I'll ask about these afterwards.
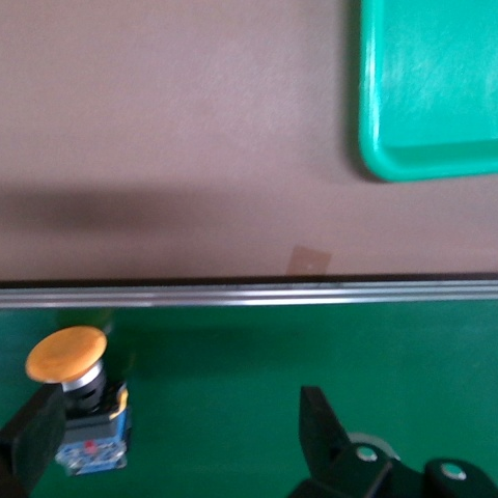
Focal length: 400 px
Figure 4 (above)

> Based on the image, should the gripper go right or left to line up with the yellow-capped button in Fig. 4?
Left.
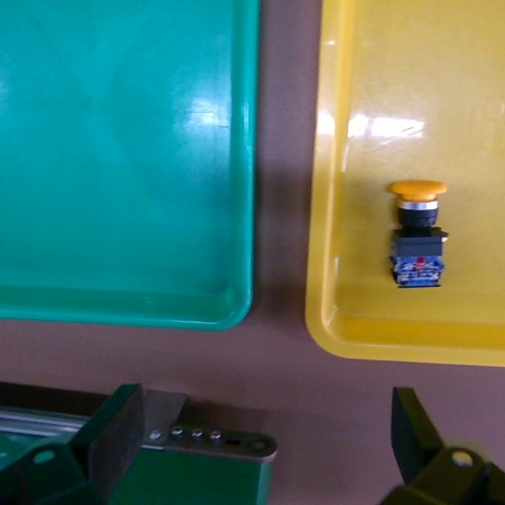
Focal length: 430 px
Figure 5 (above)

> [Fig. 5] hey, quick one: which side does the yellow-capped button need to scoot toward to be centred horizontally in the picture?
Left.
